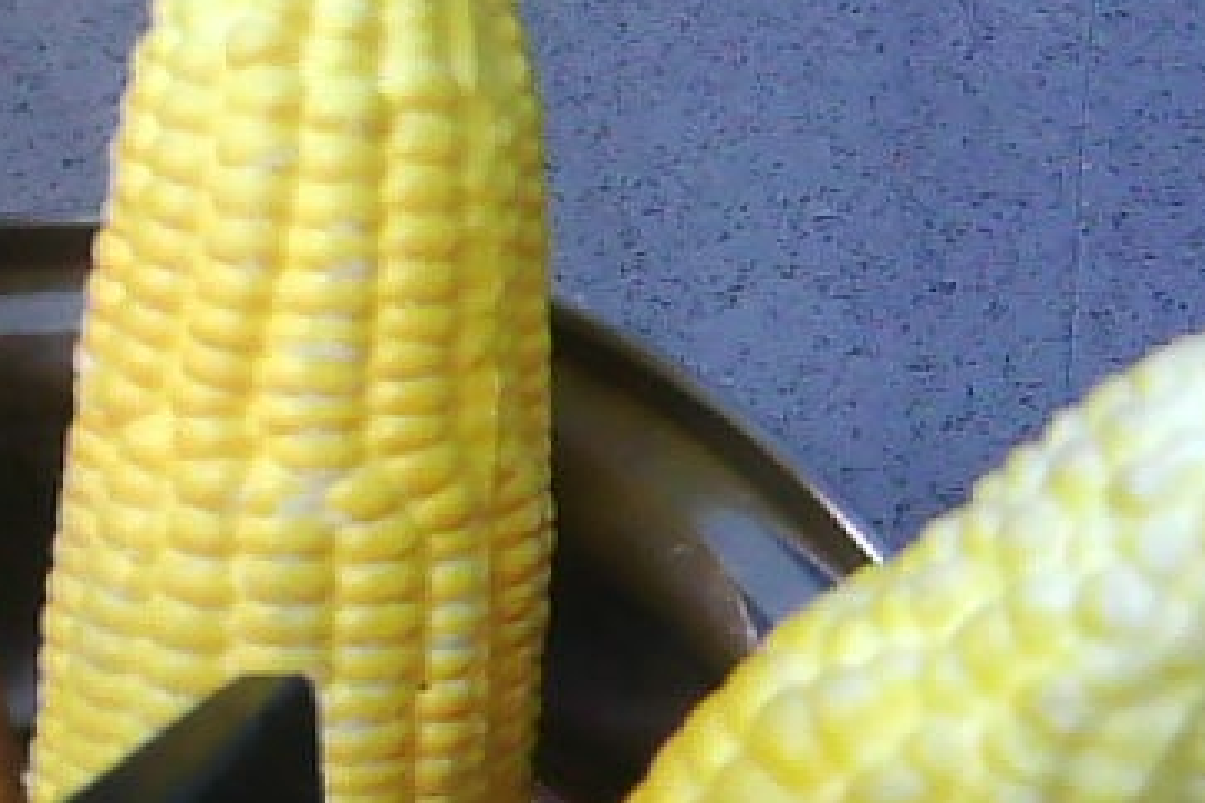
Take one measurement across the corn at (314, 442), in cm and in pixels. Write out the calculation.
Physical span ≈ 4.4 cm
Endpoints: (74, 418), (546, 466)
Span in pixels = √((546 - 74)² + (466 - 418)²) = 474 px
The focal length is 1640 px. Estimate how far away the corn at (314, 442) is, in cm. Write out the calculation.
Depth = focal length · physical span / span in pixels = 1640 · 4.4 / 474 = 15.2 cm
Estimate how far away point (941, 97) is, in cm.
42.3
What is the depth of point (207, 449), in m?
0.148
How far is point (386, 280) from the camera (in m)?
0.148
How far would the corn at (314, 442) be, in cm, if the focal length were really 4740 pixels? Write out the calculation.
Depth = focal length · physical span / span in pixels = 4740 · 4.4 / 474 = 44.0 cm
